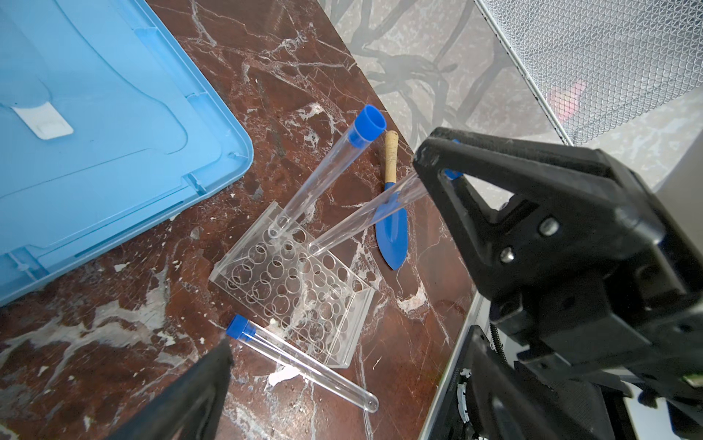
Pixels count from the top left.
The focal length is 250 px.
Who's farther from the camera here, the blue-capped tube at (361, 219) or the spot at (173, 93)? spot at (173, 93)
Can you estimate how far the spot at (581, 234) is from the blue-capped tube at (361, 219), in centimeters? 12.3
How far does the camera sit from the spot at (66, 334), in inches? 5.9
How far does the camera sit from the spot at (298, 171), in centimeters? 30.2
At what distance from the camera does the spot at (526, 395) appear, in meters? 0.067
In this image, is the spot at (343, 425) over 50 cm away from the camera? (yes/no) no
